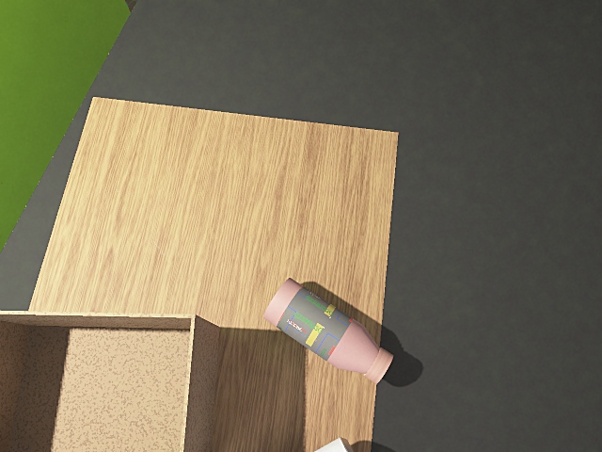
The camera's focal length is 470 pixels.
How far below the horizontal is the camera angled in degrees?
Approximately 73°
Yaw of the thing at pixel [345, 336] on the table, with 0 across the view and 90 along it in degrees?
Approximately 33°
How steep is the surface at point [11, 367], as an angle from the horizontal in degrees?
Approximately 90°
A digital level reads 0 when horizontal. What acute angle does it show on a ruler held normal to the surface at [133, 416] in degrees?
Approximately 90°
